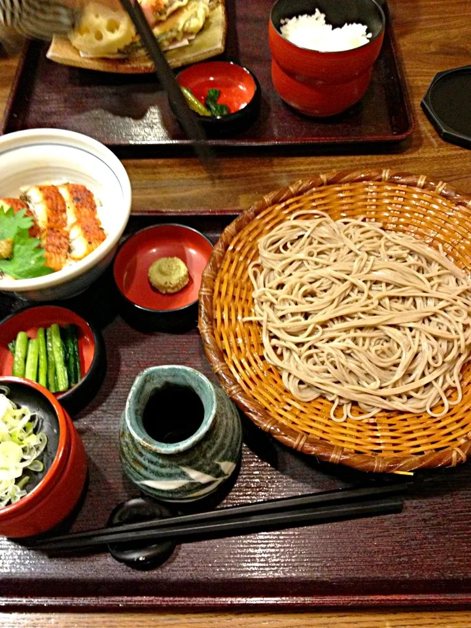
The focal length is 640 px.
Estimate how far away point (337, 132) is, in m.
0.525
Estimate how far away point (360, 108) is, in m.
0.537
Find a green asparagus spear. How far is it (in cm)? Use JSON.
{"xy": [59, 358], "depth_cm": 40.4}
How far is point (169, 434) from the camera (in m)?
0.369
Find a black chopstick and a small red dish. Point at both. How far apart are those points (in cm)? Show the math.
Black chopstick: at (250, 508), depth ≈ 36.4 cm
Small red dish: at (140, 285), depth ≈ 45.0 cm
Offset across the image ≈ 15.2 cm
Depth offset = 45.0 − 36.4 = 8.6 cm
Distance = √(offset across the image² + depth offset²) = √(15.2² + 8.6²) = 17.5 cm
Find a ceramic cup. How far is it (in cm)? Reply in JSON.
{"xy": [181, 456], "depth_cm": 32.7}
